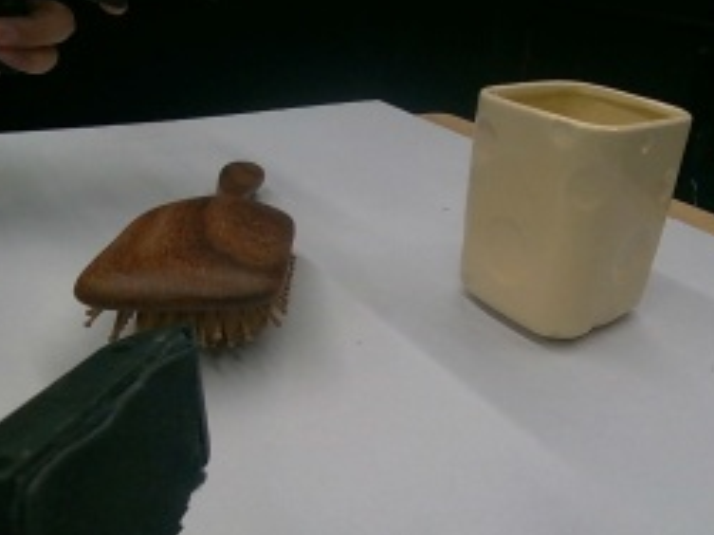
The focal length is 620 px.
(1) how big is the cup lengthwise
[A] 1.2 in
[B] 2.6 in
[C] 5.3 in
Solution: C
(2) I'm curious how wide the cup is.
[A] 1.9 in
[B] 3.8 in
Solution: B
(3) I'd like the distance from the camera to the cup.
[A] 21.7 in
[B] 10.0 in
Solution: B
